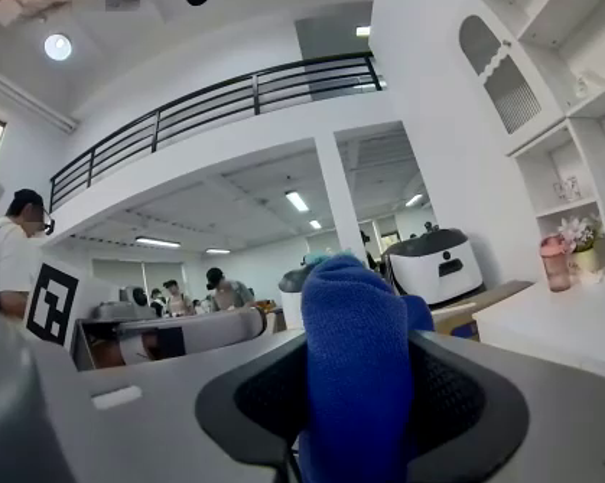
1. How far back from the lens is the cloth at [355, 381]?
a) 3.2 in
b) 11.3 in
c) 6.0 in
a) 3.2 in
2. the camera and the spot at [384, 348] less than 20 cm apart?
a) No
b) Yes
b) Yes
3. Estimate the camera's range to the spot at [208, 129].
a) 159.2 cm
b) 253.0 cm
b) 253.0 cm
